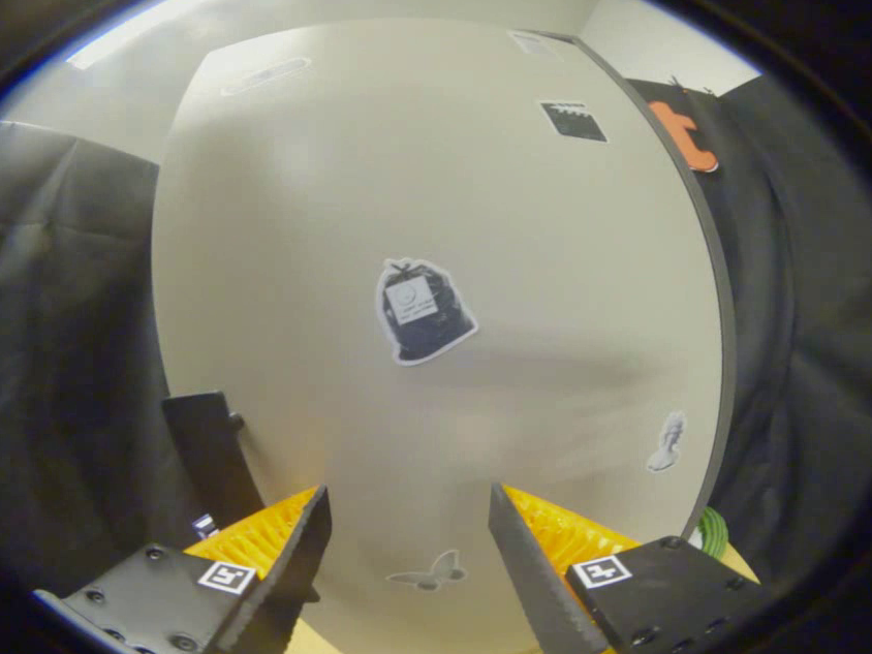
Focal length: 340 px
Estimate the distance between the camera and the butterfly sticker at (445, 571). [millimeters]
151 millimeters
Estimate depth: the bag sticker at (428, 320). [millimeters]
145 millimeters
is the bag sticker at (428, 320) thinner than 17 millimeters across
No
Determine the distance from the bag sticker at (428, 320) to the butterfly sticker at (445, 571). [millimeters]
155 millimeters
